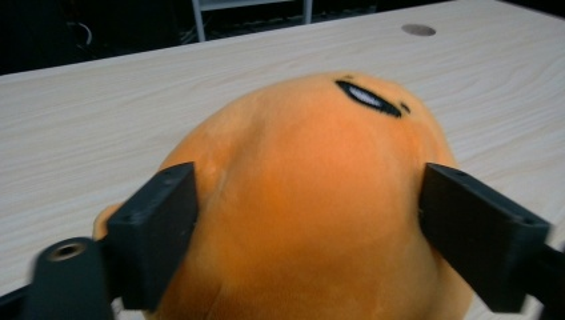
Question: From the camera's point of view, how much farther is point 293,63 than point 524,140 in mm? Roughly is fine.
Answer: 100

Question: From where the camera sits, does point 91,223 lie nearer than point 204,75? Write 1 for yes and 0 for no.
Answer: 1

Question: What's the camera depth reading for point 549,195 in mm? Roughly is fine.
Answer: 208

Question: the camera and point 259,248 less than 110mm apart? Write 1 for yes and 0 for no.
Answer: 1

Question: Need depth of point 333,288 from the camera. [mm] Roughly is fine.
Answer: 85

